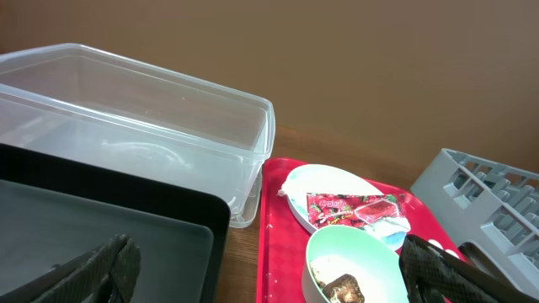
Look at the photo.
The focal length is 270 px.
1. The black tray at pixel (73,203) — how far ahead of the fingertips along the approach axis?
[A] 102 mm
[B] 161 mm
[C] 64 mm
[B]
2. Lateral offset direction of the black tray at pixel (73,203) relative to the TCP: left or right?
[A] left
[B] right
[A]
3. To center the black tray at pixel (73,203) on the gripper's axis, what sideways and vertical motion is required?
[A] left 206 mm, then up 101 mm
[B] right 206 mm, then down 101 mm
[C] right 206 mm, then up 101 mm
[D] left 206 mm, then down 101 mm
[D]
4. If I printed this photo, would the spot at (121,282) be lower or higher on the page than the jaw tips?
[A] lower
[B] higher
[A]
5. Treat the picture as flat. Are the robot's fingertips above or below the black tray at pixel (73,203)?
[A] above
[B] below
[B]
